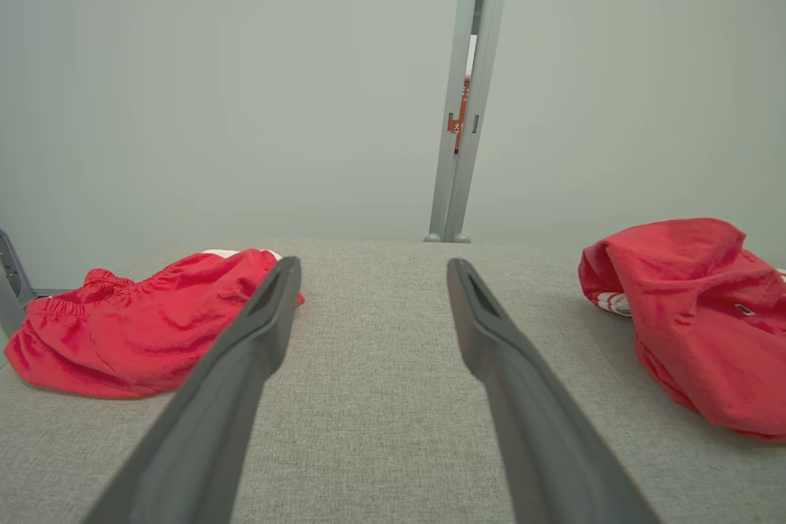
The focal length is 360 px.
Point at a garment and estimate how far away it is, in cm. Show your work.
Location: (729, 314)
Endpoints: (703, 218), (703, 415)
Size in pixels = 415 - 218 = 197 px
Actual size ≈ 14.0 cm
Distance = focal length · actual size / size in pixels = 360 · 14.0 / 197 = 25.6 cm
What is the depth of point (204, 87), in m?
0.66
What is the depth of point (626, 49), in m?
0.65
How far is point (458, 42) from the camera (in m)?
0.64
